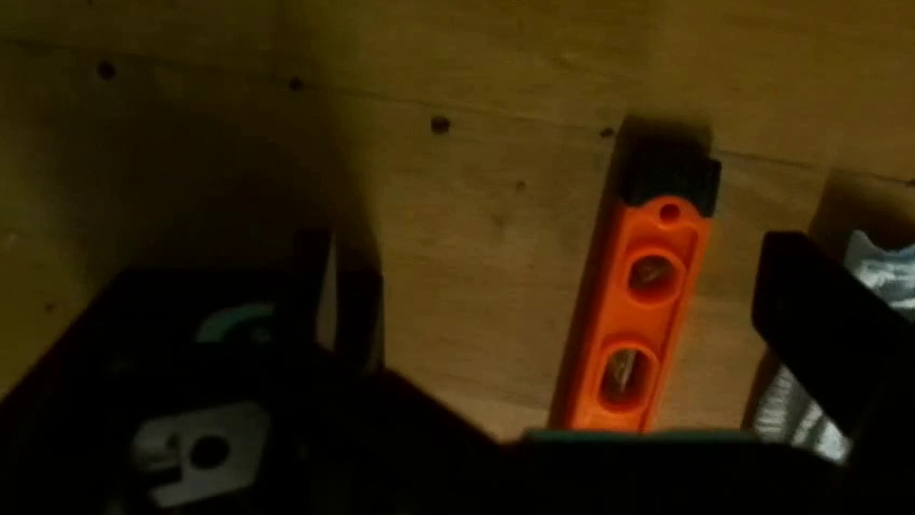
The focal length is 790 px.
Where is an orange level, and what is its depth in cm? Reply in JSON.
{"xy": [666, 199], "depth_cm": 35.8}
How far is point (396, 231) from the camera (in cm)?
38.8
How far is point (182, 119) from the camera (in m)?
0.377
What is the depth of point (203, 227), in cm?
39.2
